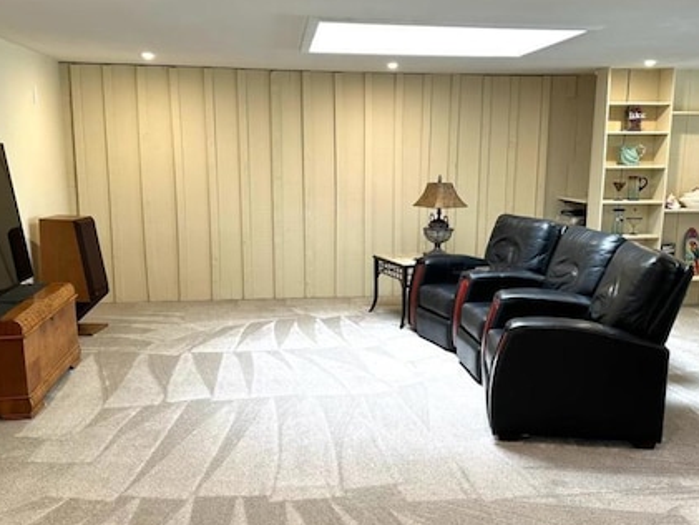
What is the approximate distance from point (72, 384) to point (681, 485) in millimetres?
3541

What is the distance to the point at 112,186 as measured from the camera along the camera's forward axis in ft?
21.8

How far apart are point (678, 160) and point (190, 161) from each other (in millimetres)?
4748

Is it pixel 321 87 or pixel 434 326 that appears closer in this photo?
pixel 434 326

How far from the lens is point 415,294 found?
5.59 meters

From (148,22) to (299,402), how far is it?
2.47m

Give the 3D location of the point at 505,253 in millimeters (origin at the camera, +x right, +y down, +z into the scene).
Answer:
(1244, -72, 5411)

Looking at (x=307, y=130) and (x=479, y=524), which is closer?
(x=479, y=524)

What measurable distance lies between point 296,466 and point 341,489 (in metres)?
0.31

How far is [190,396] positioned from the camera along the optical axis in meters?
4.17

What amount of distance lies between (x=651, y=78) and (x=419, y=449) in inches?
186

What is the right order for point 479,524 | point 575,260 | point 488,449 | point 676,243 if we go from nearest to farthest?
point 479,524, point 488,449, point 575,260, point 676,243

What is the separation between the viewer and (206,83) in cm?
661

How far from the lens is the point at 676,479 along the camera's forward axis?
122 inches

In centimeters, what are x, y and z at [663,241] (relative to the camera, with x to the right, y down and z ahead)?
(312, -21, 671)

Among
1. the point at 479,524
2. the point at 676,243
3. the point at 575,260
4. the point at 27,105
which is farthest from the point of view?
the point at 676,243

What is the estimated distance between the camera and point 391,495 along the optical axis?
2.95 m

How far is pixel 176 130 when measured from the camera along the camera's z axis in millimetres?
6639

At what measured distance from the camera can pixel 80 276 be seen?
5.38 meters

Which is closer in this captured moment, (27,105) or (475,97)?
(27,105)

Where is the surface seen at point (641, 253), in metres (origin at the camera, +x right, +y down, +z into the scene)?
(1.56, -0.05, 3.60)

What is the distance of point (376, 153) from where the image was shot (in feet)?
22.8

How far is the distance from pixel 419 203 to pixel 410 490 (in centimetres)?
337
